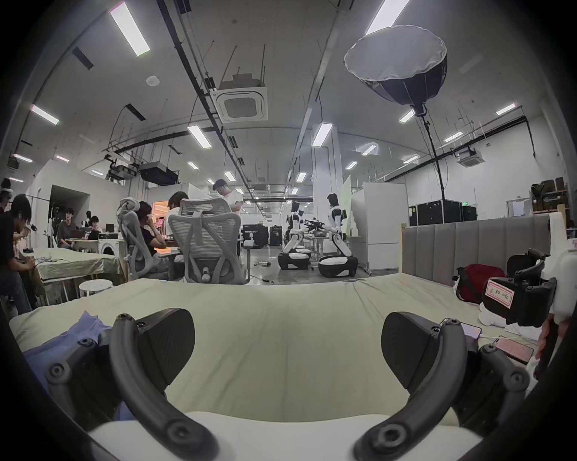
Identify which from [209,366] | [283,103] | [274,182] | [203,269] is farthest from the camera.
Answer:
[274,182]

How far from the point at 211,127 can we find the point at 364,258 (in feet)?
15.81

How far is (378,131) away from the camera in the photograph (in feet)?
18.77

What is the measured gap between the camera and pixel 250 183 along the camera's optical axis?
27.317 ft

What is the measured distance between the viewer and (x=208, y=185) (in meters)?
7.25

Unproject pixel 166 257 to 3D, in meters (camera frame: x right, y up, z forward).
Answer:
(-1.139, -0.251, 1.323)

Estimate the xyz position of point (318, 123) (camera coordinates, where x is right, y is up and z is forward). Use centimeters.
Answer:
(108.0, 401.9, 549.0)

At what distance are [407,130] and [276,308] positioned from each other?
8051mm

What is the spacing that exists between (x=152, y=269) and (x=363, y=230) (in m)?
3.36

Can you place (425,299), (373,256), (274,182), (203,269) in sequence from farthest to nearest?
(274,182) > (373,256) > (203,269) > (425,299)

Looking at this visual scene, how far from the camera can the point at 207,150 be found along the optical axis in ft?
20.11

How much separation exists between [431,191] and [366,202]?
470.7cm

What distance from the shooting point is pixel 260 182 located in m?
8.35

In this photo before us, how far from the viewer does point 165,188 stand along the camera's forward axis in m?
5.80

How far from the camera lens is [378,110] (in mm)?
4457

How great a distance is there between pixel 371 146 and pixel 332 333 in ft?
26.61

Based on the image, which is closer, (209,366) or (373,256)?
(209,366)

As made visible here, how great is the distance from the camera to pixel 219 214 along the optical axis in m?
0.98

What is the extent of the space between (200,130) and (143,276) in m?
3.71

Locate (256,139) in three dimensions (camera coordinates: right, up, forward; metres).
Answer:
(-1.359, 3.820, 6.352)

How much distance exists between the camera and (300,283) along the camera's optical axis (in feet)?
8.70

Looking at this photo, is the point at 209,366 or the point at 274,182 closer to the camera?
the point at 209,366

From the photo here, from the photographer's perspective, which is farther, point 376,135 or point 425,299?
point 376,135
